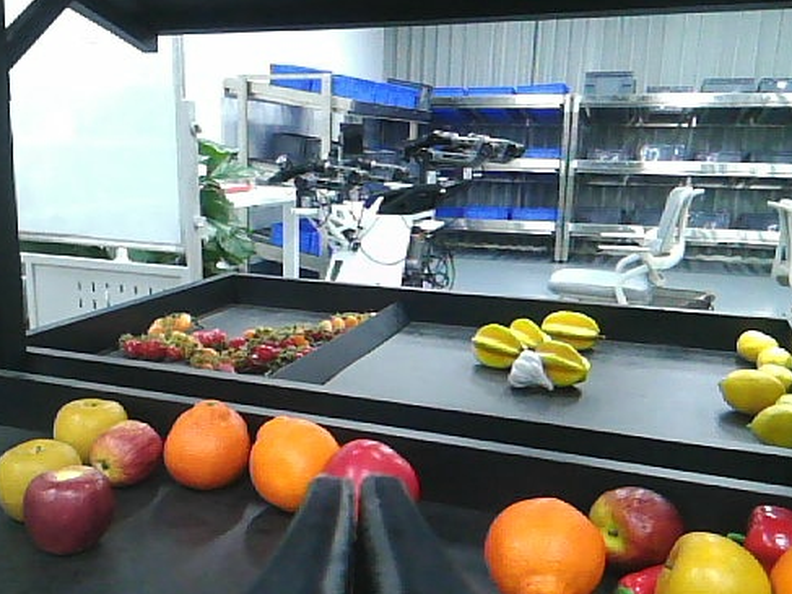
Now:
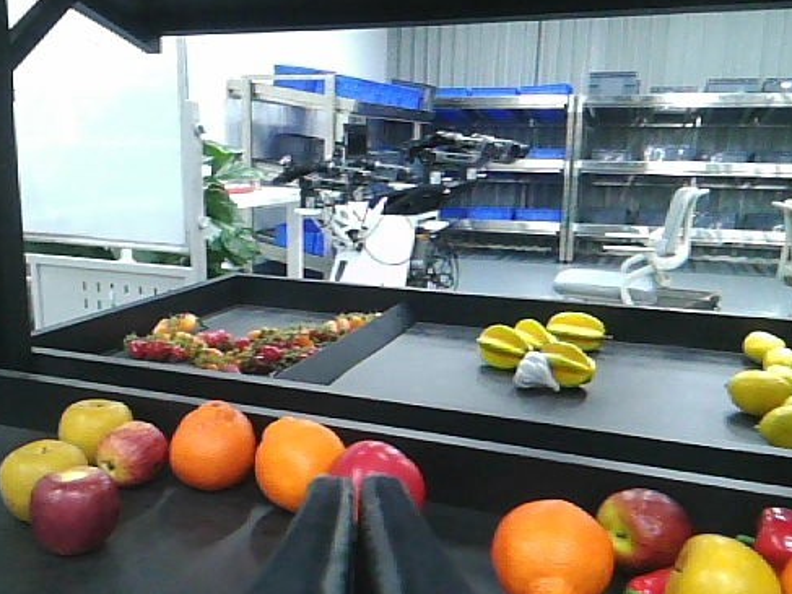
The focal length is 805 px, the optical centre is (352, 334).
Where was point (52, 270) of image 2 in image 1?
[48, 270]
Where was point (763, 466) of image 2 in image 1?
[754, 464]
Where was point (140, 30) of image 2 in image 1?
[137, 29]
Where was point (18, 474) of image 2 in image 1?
[12, 473]
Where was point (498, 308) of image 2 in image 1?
[493, 307]
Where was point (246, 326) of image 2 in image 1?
[241, 325]
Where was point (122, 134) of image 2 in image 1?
[118, 133]
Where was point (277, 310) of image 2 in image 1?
[272, 309]
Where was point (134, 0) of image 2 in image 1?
[129, 0]
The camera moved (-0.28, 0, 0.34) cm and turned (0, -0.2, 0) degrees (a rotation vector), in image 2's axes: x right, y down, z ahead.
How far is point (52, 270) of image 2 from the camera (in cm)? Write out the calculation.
Same point in image 1: (48, 270)
Lens distortion: small
Without the rotation = (48, 270) rotated by (0, 0.2, 0) degrees = (51, 270)
Parallax in x = 51 - 52 = -1 px, too small to triangulate
Depth by eye ≈ 190.6 cm
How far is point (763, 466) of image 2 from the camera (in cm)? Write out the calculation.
Same point in image 1: (754, 464)
Lens distortion: small
Without the rotation = (754, 464) rotated by (0, 0.2, 0) degrees = (758, 464)
Parallax in x = 758 - 763 = -5 px, too small to triangulate
Depth by eye ≈ 82.1 cm
